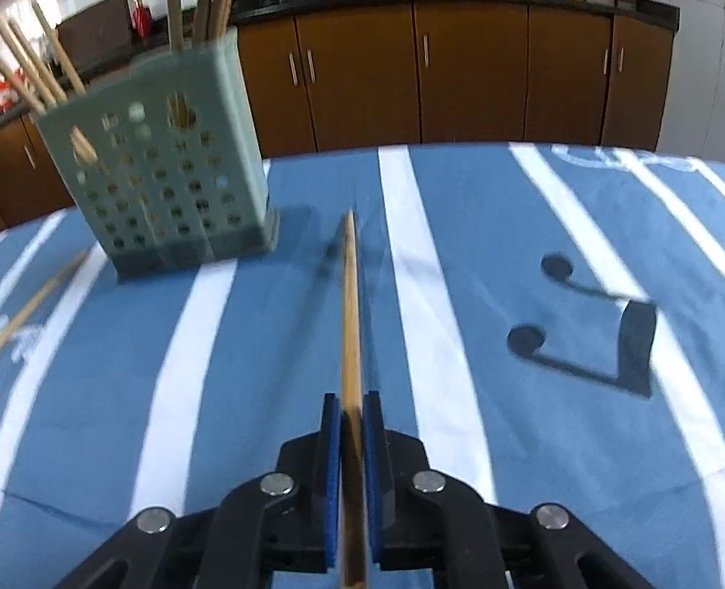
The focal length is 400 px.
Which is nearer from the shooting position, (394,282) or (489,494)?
(489,494)

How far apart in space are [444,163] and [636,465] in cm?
28.8

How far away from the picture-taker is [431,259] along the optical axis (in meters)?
0.248

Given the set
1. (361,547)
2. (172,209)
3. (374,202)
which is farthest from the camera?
(374,202)

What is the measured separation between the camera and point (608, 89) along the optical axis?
1.243 m

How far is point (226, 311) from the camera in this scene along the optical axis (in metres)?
0.230

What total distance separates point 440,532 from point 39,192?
1.909 metres

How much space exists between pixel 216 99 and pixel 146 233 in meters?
0.109

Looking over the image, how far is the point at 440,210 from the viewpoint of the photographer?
0.946ft

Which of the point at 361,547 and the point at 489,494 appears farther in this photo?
the point at 489,494

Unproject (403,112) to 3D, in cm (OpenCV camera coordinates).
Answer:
(14.9, -64.5, 131.0)

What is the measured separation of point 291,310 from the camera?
0.741 ft

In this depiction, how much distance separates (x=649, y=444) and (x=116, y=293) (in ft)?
1.125

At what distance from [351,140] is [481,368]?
4.355 feet

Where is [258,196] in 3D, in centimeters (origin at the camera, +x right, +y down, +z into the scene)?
(-6.6, -6.3, 24.3)

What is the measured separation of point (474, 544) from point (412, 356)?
13.7cm

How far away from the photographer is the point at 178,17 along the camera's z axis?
5.86 inches

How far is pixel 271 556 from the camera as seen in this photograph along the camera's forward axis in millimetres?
63

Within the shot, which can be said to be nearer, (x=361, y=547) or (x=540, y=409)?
(x=361, y=547)

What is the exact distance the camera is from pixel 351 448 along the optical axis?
0.380 ft

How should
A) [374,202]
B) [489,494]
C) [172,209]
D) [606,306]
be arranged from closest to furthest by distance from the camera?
[489,494] < [606,306] < [172,209] < [374,202]

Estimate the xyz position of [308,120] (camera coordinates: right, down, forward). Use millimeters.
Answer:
(-184, -610, 1297)

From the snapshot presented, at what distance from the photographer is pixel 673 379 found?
0.535ft
